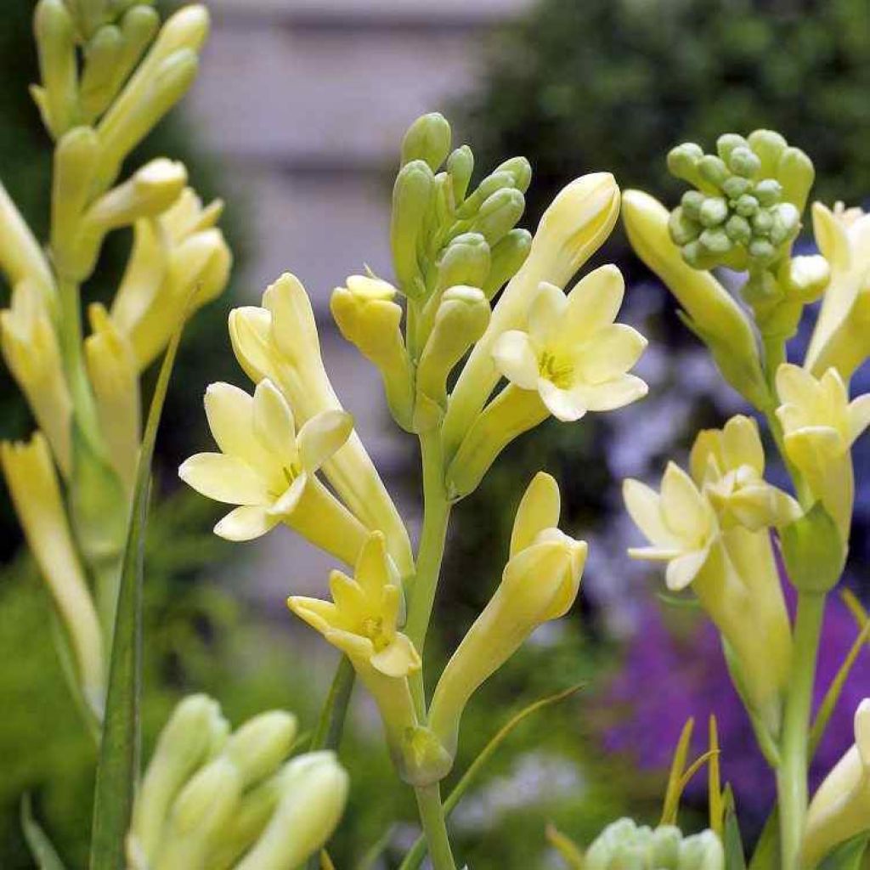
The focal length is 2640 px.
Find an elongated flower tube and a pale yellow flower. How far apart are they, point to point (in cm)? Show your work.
Elongated flower tube: pixel (313, 393), depth ≈ 52.6 cm
Pale yellow flower: pixel (273, 469), depth ≈ 51.7 cm
Gap across the image ≈ 1.7 cm
Depth gap = 52.6 - 51.7 = 0.9 cm
Straight-line distance = √(gap across the image² + depth gap²) = √(1.7² + 0.9²) = 1.9 cm
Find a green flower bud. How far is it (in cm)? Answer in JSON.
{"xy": [410, 224], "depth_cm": 50.8}
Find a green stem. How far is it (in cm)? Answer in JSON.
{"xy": [428, 551], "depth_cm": 50.7}
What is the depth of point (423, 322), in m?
0.514
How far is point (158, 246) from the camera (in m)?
0.738
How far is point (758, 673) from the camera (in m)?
0.576
